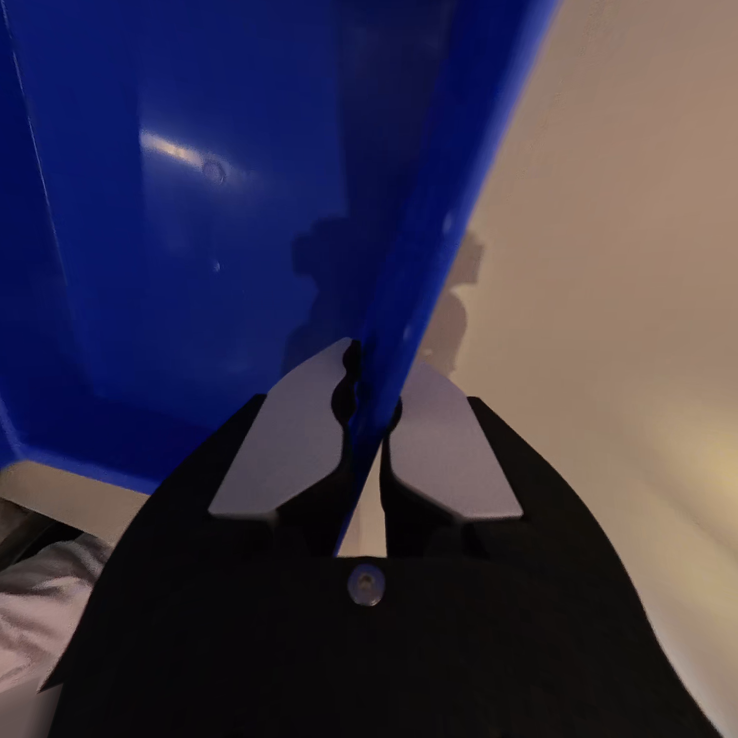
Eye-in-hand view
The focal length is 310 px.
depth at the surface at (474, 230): 15.0 cm
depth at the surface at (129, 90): 14.1 cm
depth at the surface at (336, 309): 17.4 cm
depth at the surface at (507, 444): 7.9 cm
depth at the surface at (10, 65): 14.1 cm
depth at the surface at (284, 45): 12.6 cm
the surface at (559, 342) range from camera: 17.1 cm
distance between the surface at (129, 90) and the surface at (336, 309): 13.4 cm
